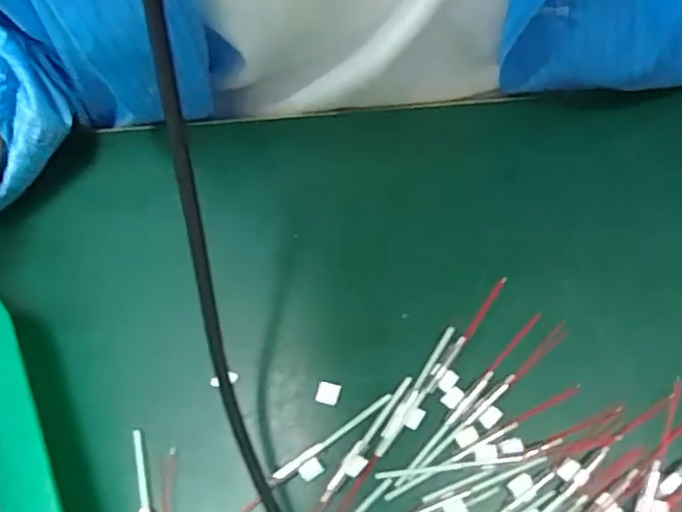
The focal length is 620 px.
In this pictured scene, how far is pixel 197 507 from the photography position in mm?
246

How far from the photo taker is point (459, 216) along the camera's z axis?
284 millimetres

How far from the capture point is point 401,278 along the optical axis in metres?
0.273

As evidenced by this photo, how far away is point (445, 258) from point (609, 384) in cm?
8.7

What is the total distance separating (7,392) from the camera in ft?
0.801

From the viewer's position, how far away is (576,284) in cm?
25.8

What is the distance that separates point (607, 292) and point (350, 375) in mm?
114

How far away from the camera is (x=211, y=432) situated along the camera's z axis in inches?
10.15

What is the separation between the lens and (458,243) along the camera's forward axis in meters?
0.278

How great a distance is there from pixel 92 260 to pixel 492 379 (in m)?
0.184

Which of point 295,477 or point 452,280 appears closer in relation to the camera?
point 295,477

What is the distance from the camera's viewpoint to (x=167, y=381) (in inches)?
10.47

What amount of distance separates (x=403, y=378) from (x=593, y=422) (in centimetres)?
7.9

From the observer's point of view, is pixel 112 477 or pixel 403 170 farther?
pixel 403 170

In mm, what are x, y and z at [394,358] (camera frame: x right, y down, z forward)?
(23, 43, 258)

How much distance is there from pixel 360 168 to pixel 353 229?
0.102ft

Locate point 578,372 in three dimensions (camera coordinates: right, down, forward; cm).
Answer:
(9.8, 4.8, 24.6)

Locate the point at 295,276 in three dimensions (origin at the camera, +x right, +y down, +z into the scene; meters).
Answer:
(-0.019, 0.010, 0.280)

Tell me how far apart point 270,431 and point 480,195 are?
5.54 inches

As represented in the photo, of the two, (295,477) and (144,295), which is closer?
(295,477)

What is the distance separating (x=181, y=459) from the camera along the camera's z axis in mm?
254
